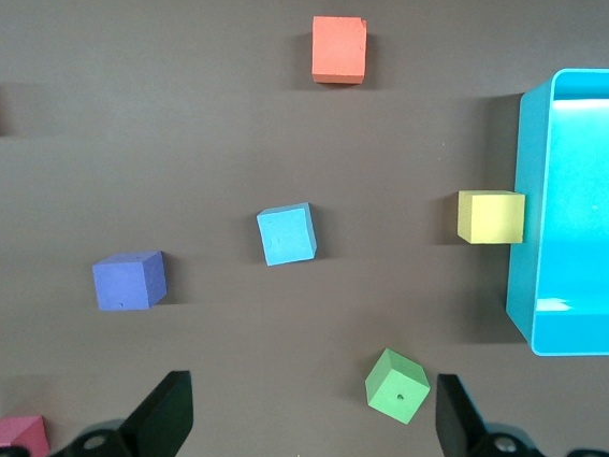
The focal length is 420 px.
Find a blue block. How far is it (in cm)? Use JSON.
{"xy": [129, 279], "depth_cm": 50.1}
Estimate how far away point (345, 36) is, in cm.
45.1
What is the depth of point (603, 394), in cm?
60.6
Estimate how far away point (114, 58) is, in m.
0.510
